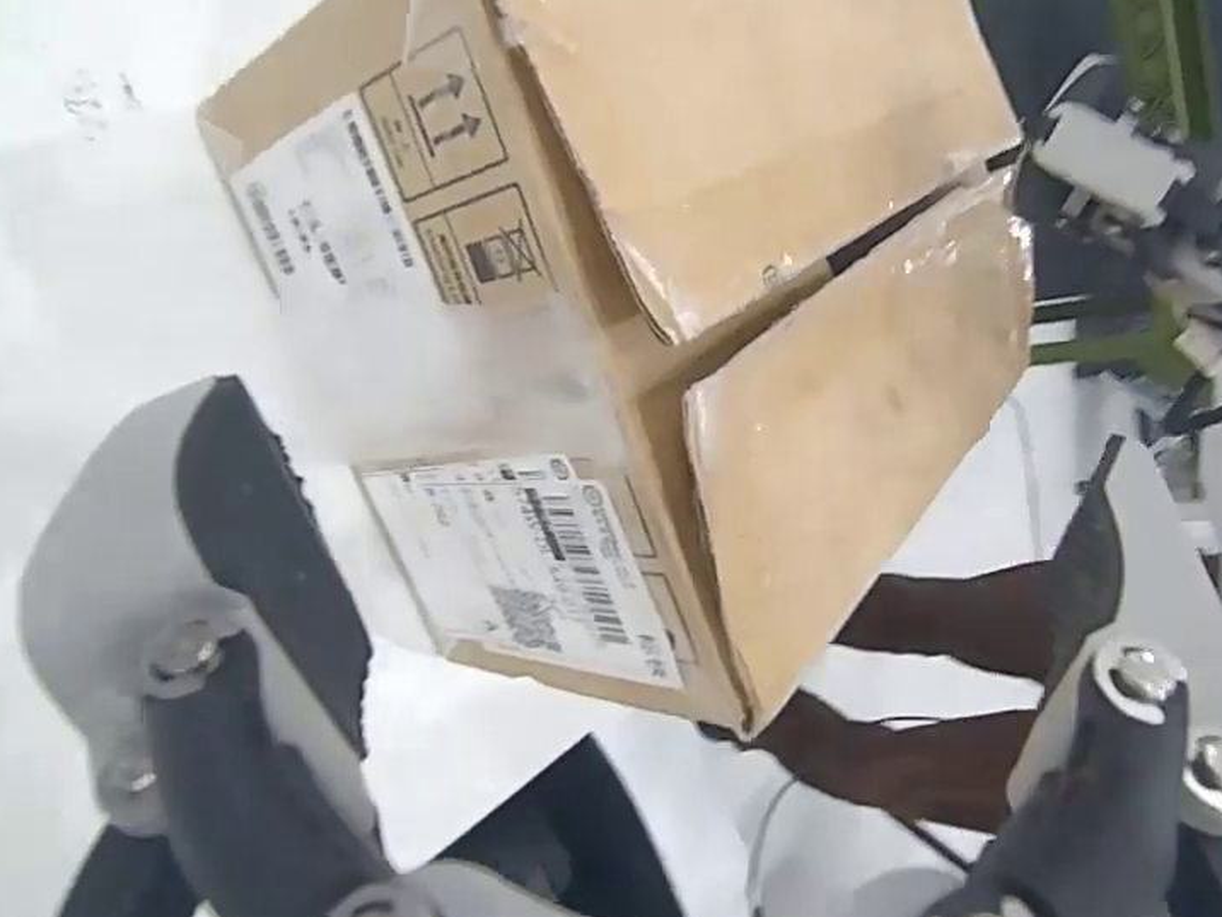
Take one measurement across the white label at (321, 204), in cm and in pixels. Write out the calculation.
Physical size ≈ 5.7 cm
Edge pixels: (292, 130), (359, 303)
Size in the image = sqrt((359 - 292)^2 + (303 - 130)^2) = 186 px
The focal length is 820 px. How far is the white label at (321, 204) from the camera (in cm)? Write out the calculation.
Distance from the camera = focal length * physical size / size in the image = 820 * 5.7 / 186 = 25.1 cm
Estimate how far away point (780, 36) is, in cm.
27.8
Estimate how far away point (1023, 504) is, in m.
2.809
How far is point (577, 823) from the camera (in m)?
0.827
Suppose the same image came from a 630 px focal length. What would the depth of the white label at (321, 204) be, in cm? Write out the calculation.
Distance from the camera = focal length * physical size / size in the image = 630 * 5.7 / 186 = 19.3 cm
